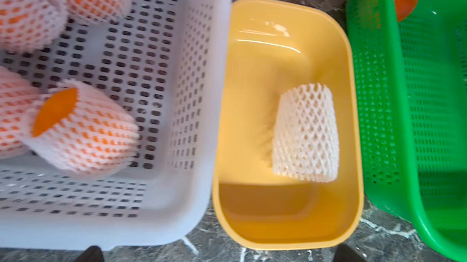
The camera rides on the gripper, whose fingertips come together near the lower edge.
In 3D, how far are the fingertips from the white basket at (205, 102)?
11.4cm
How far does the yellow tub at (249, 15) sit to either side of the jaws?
3.9cm right
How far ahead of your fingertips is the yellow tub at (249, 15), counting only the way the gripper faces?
23.8cm
